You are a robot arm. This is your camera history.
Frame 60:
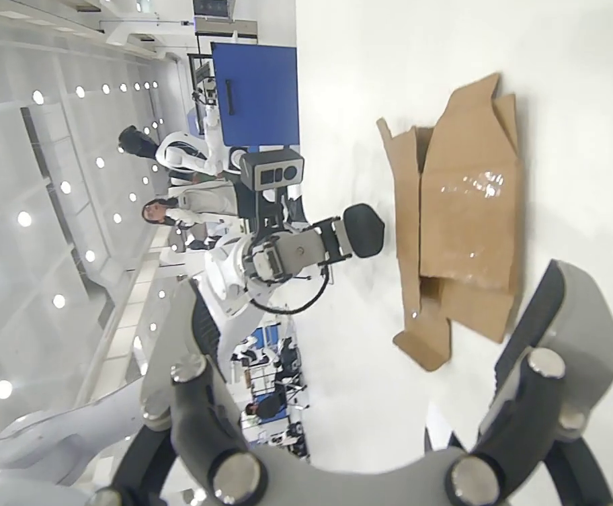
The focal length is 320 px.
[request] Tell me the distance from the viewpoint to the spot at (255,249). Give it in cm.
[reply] The z-distance from the camera to the spot at (255,249) is 35.7 centimeters.
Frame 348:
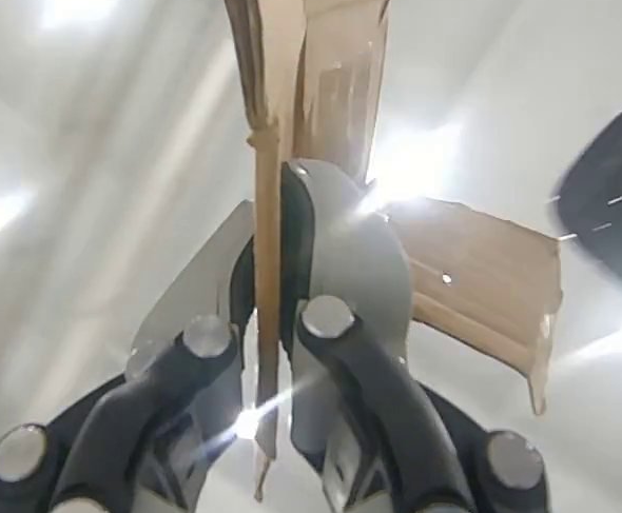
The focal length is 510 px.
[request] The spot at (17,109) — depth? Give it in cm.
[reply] Seen from the camera, the spot at (17,109) lies at a depth of 381.3 centimeters.
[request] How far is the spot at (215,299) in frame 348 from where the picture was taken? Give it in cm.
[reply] The depth of the spot at (215,299) in frame 348 is 9.9 centimeters.
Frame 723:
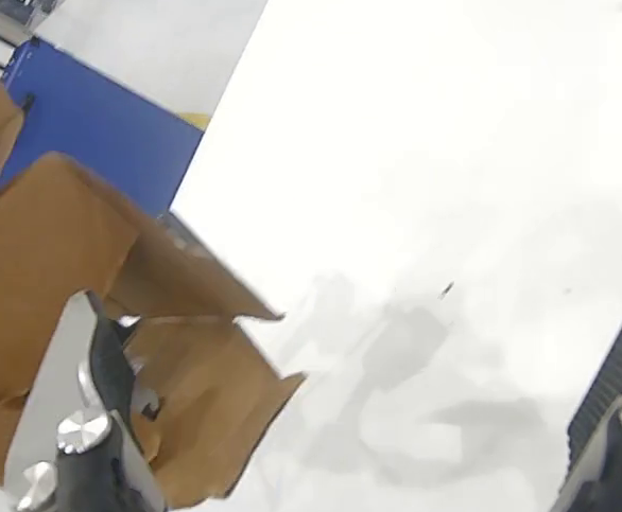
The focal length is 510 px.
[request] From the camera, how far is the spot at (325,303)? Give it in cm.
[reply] The camera is separated from the spot at (325,303) by 39.5 centimeters.
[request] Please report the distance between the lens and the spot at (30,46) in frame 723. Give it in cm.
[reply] The spot at (30,46) in frame 723 appears at a camera distance of 124.9 centimeters.
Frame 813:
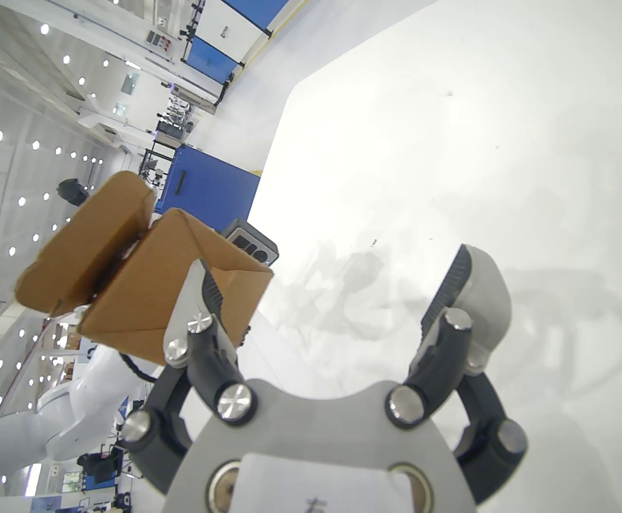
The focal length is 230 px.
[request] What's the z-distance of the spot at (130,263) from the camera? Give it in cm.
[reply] The spot at (130,263) sits 12.6 centimeters from the camera.
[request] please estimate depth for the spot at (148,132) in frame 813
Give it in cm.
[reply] The spot at (148,132) in frame 813 appears at a camera distance of 493.4 centimeters.
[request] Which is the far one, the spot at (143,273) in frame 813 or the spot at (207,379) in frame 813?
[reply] Of the spot at (143,273) in frame 813 and the spot at (207,379) in frame 813, the one with the larger depth is the spot at (143,273) in frame 813.
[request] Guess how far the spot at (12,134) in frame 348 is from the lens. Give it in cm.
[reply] Along the camera's viewing axis, the spot at (12,134) in frame 348 is 390.1 centimeters out.
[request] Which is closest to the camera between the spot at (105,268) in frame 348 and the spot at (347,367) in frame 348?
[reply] Looking at the spot at (105,268) in frame 348 and the spot at (347,367) in frame 348, what sits nearer the lens is the spot at (347,367) in frame 348.
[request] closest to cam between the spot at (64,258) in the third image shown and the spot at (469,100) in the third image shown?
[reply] Comparing how far the spot at (64,258) in the third image shown and the spot at (469,100) in the third image shown are from the camera, the nearer is the spot at (64,258) in the third image shown.
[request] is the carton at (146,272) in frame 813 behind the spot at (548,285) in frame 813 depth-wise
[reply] No
